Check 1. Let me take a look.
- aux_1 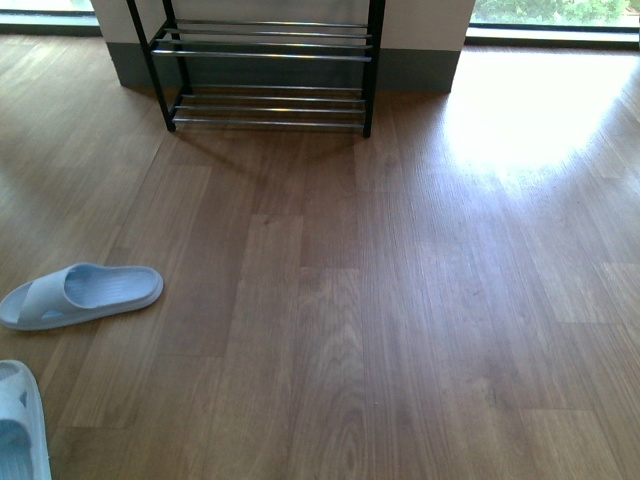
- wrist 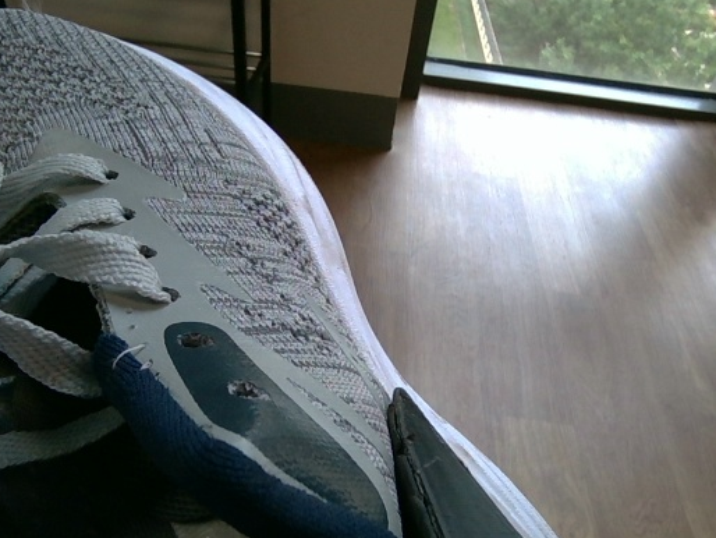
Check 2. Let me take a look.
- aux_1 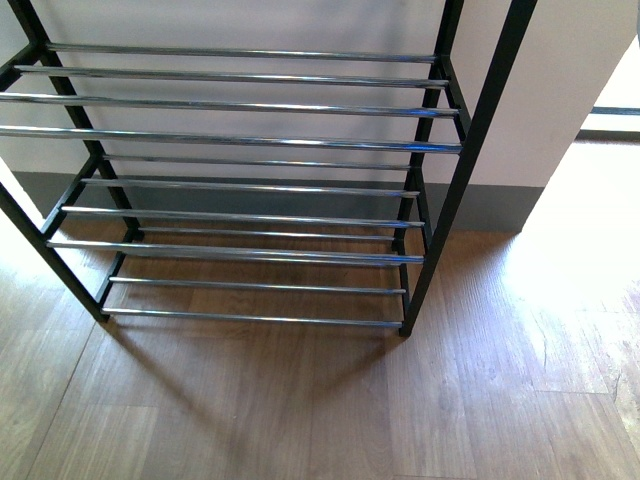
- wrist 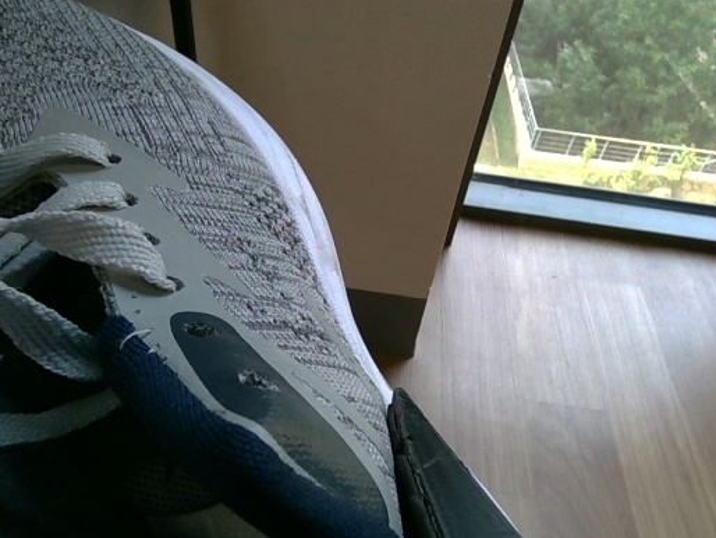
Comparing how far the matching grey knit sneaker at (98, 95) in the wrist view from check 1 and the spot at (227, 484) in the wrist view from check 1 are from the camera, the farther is the matching grey knit sneaker at (98, 95) in the wrist view from check 1.
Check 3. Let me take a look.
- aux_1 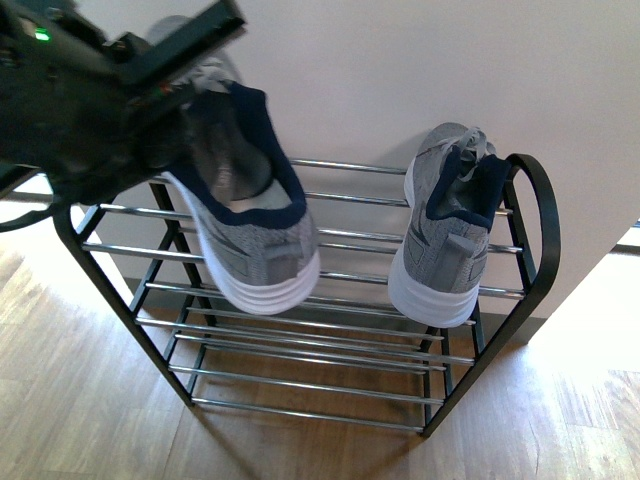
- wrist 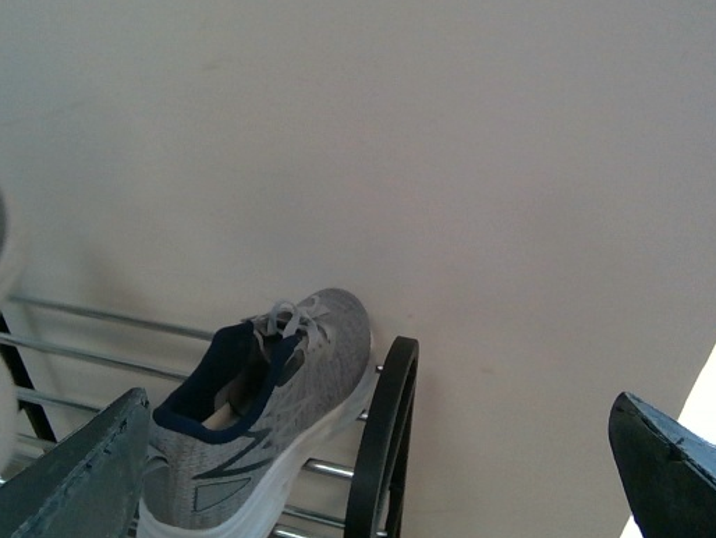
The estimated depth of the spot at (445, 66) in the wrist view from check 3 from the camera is 0.413m.
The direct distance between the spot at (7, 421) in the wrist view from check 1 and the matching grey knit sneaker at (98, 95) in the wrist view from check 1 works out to 0.084m.
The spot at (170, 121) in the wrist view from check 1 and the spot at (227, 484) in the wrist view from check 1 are 0.102m apart.
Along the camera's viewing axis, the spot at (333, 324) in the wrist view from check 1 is 0.099m out.
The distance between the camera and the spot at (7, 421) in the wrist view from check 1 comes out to 0.101m.
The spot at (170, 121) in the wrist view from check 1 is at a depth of 0.136m.
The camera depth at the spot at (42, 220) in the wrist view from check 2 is 0.077m.
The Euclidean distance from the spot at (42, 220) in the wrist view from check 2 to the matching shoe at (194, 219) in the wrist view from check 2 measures 0.026m.
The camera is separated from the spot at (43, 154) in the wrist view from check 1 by 0.131m.
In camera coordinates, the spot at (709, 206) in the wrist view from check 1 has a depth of 1.164m.
